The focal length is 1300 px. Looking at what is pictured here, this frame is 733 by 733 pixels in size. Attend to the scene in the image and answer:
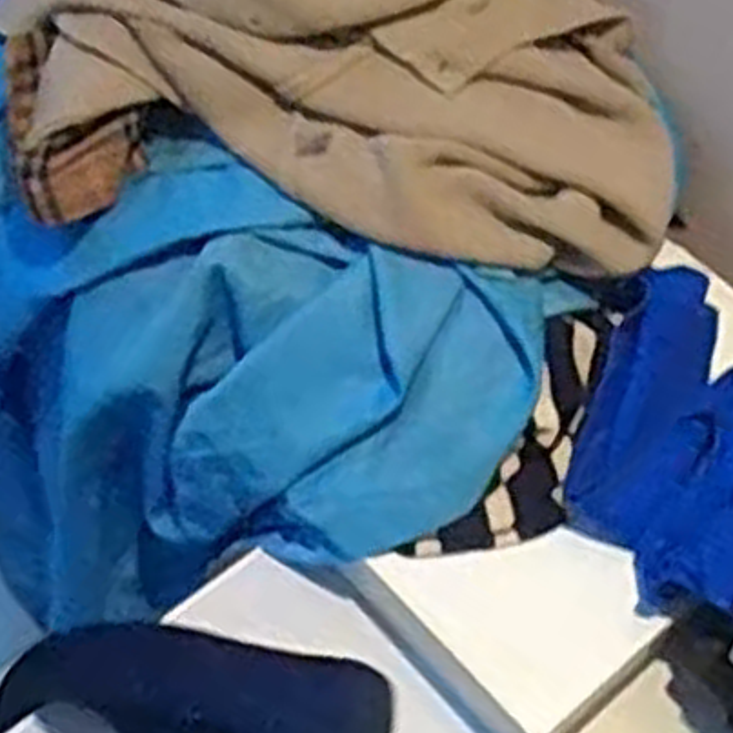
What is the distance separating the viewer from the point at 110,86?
726 millimetres

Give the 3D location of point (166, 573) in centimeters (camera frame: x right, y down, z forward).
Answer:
(-13.6, 14.1, 88.3)

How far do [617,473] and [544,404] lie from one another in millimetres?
56

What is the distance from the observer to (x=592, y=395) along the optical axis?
73.8 centimetres

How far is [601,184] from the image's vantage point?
2.395 ft

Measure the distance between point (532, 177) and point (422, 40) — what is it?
10.0cm

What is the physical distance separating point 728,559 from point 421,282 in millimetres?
223

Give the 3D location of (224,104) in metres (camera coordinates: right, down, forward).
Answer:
(-0.079, -0.146, 0.729)

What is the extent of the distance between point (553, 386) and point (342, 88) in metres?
0.205

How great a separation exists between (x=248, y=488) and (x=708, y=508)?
0.255 metres

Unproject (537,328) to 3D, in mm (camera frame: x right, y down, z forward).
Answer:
(94, -21, 714)

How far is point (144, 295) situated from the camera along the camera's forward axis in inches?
29.42

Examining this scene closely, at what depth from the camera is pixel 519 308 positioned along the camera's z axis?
0.713 metres

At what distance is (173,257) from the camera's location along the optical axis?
743 mm

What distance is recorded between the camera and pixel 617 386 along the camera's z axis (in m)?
0.733

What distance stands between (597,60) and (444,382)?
22.2cm

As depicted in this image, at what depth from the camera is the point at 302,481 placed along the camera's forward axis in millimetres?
721

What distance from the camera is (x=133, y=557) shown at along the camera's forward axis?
0.879 m
